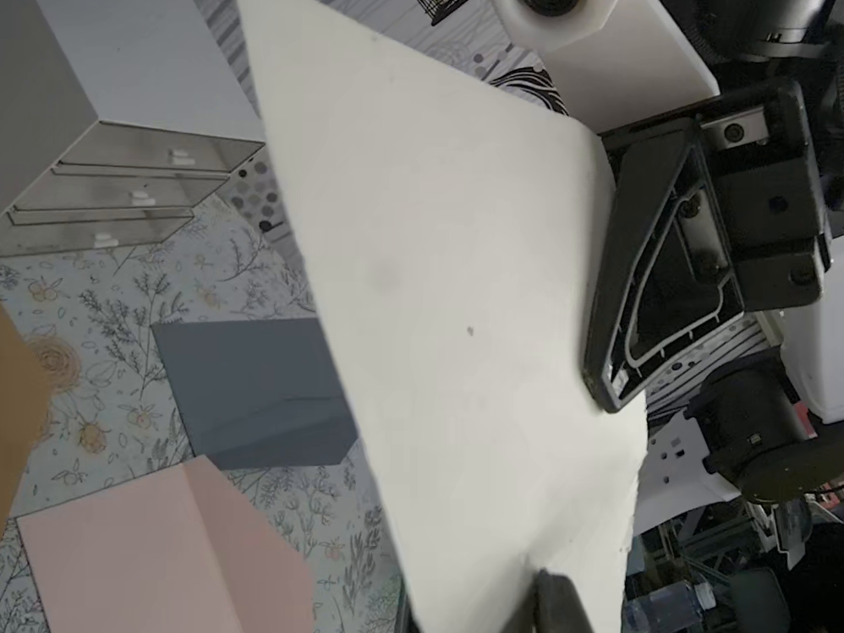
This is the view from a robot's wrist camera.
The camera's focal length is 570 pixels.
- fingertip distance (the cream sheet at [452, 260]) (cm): 5
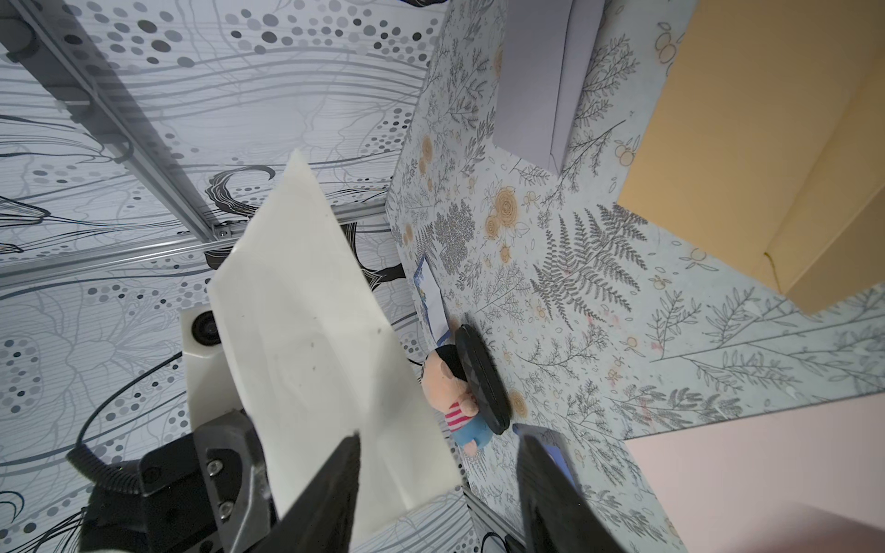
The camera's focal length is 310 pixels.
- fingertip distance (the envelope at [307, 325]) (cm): 7
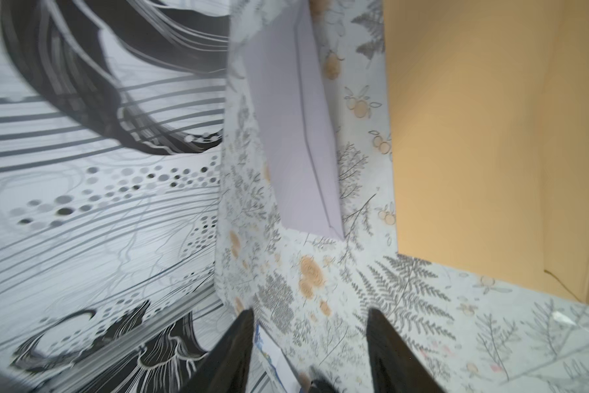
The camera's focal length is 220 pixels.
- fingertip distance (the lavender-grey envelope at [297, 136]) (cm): 19
